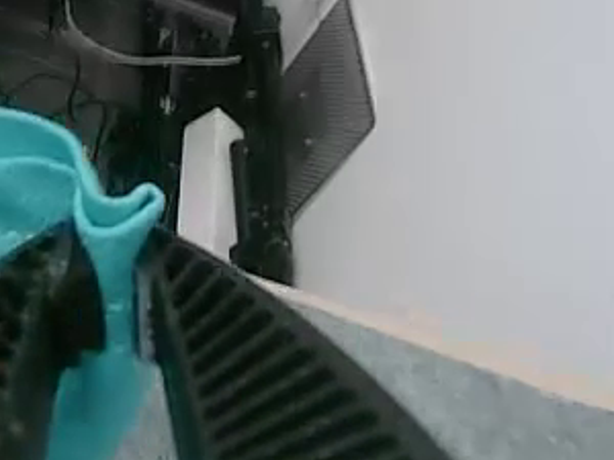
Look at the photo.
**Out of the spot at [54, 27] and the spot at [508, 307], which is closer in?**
The spot at [508, 307]

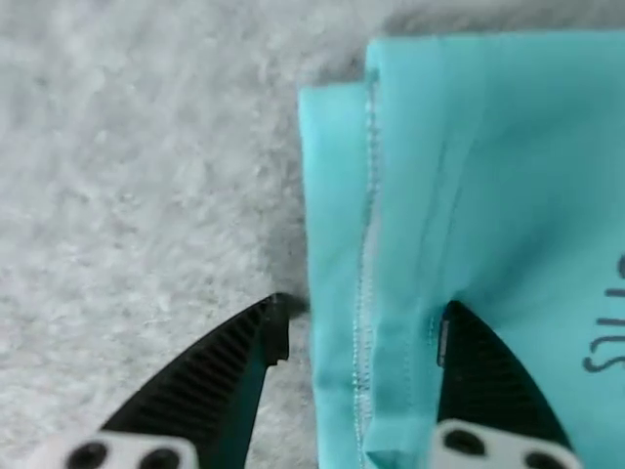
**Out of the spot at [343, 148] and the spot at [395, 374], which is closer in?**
The spot at [343, 148]

